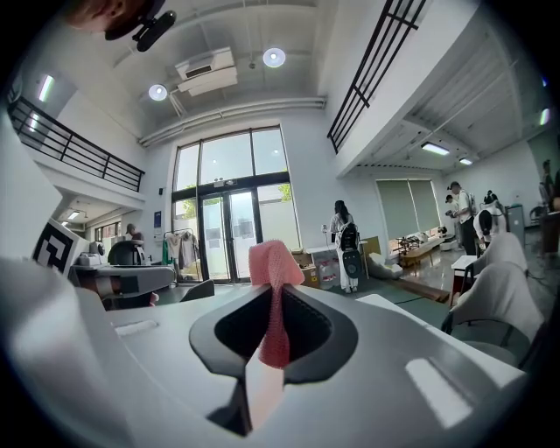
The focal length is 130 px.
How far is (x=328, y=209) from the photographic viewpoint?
2.878 meters

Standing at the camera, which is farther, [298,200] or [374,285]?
[298,200]

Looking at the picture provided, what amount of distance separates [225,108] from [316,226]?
3.830 m

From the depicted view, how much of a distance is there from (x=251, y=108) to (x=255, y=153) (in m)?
1.301

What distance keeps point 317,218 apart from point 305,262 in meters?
1.017

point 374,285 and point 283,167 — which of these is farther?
point 283,167

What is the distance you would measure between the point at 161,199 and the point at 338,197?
4.670 metres

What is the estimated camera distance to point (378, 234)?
9.089ft

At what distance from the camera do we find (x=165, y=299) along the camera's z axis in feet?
6.584

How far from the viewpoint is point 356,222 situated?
2.818 m

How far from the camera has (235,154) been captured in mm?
3377

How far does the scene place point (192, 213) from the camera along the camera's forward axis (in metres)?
3.203

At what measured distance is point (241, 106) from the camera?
2.808 meters

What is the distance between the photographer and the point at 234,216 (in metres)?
3.187

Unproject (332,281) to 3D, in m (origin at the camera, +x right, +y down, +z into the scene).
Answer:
(0.955, 1.078, 2.124)

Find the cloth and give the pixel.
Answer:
(274,262)

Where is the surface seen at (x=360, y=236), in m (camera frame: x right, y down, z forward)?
(1.923, 0.382, 2.771)
